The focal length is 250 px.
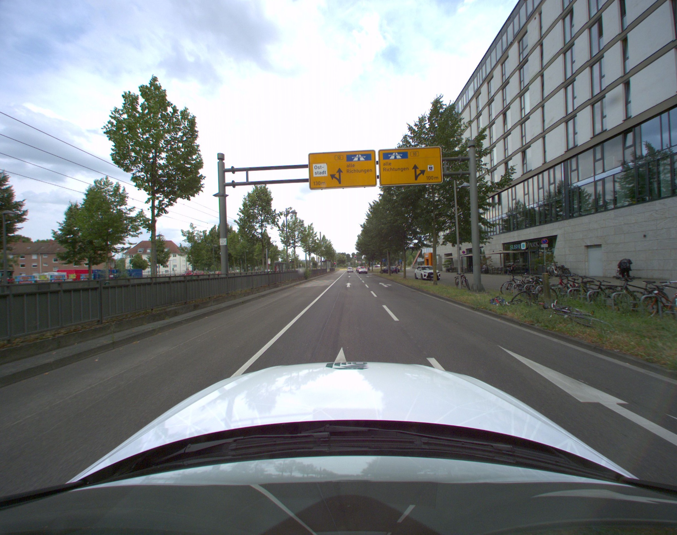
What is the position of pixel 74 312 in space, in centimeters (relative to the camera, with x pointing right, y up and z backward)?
(-529, -90, -498)

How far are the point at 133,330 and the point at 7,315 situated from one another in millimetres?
2029

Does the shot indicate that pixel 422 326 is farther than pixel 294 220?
No

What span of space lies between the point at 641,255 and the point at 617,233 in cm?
209

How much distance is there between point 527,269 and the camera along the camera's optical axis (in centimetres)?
2718

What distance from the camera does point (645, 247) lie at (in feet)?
52.9

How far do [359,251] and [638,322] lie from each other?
211 feet

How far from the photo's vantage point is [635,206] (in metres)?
16.6

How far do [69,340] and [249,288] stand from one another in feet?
28.8

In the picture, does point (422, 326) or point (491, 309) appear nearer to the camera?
point (422, 326)

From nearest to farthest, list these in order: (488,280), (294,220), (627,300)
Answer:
(627,300) < (488,280) < (294,220)

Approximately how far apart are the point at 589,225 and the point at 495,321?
20.6 metres

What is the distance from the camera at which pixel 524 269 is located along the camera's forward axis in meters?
28.5

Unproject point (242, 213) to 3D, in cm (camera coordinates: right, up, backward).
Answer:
(-649, 331, -1631)

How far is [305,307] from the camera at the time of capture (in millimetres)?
9574

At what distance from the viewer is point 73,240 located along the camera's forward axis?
25.9 m

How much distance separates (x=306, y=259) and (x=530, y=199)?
84.4 feet

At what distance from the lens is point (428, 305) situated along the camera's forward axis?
9949mm

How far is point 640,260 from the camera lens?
16.4 metres

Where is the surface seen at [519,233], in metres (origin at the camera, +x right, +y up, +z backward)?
(19.50, 3.50, -28.10)

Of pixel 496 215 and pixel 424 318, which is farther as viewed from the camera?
pixel 496 215

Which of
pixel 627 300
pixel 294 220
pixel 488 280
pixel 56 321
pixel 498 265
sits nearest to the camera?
pixel 56 321

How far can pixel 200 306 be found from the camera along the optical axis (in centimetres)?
890
